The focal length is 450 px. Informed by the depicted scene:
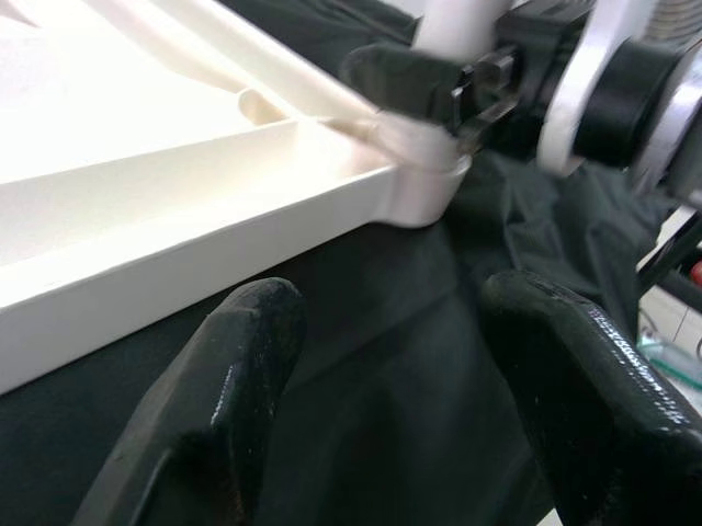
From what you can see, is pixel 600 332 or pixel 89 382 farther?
pixel 89 382

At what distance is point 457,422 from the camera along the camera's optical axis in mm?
166

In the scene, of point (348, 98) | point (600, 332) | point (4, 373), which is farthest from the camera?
point (348, 98)

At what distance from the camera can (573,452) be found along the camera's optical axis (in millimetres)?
67

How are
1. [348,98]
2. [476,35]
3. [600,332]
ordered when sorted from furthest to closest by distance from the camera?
[348,98]
[476,35]
[600,332]

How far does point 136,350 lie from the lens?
0.474 ft

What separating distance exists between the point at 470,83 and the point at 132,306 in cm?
13.1

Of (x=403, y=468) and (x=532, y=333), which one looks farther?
(x=403, y=468)

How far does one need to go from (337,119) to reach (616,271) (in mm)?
187

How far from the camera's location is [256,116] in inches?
9.54

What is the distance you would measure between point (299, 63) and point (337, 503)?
212 millimetres

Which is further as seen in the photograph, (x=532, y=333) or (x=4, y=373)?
(x=4, y=373)

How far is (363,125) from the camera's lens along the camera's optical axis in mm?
228

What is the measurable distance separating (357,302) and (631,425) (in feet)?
0.464

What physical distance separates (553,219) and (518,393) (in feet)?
0.770

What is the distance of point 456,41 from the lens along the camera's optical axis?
166 mm

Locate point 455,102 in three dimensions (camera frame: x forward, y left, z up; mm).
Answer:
(152, -34, 54)

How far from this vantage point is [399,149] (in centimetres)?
21.0

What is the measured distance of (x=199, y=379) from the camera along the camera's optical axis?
61 millimetres

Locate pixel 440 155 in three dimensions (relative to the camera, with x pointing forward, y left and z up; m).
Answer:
(0.209, -0.039, 0.050)

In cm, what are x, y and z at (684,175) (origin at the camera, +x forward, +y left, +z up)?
(14.1, -10.4, 2.7)

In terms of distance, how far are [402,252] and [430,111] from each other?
80 mm

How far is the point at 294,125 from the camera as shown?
0.210 metres
